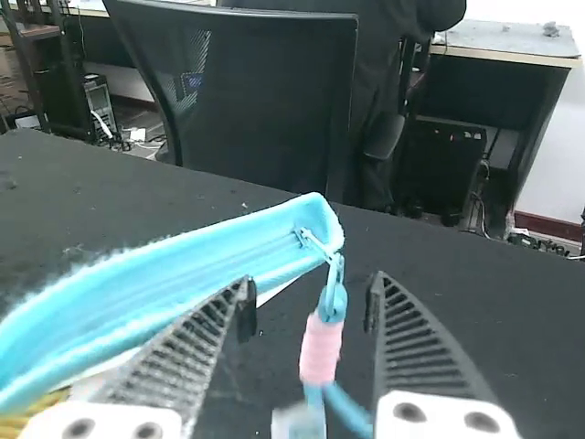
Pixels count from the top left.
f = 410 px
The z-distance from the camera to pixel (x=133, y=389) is 8.4 cm.
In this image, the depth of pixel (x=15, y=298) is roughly 35.1 cm.
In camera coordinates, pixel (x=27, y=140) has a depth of 58.2 cm.
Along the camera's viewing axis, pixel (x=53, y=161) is 53.5 cm out.
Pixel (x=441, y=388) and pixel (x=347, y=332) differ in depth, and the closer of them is pixel (x=441, y=388).
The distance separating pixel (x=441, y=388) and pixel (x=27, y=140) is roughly 64.8 cm.
